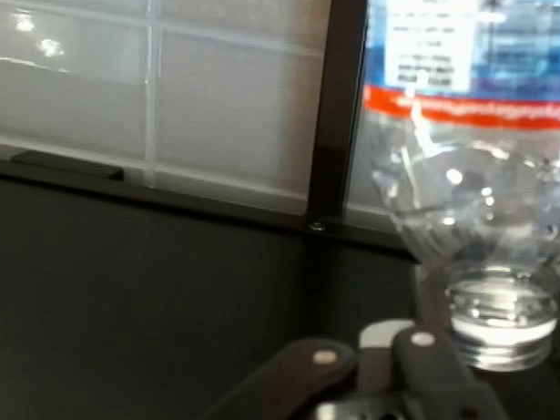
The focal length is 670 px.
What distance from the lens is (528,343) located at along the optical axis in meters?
0.139

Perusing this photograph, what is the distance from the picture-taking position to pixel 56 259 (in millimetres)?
381

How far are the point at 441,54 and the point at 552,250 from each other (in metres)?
0.046

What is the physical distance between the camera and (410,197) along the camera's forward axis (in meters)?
0.139

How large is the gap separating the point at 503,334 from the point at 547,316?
12 mm

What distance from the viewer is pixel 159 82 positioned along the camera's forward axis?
0.495 m

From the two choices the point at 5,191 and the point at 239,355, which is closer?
the point at 239,355

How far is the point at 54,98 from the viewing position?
0.520m

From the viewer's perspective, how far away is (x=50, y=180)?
484mm

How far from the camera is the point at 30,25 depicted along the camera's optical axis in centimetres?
50.6

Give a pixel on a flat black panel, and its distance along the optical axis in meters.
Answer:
[54,319], 0.319 meters

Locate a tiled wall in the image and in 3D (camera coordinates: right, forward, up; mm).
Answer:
(37, 83), at (-174, 519, 91)

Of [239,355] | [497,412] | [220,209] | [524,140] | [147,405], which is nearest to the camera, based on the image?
[497,412]

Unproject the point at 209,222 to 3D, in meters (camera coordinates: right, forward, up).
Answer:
(-0.045, 0.454, -0.009)

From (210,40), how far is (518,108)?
37.7 cm

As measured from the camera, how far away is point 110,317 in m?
0.325

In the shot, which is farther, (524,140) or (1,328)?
(1,328)

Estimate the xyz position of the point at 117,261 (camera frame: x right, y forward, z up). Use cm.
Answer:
(-8.9, 38.6, -2.9)

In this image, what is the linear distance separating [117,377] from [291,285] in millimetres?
123

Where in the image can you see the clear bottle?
(519, 37)
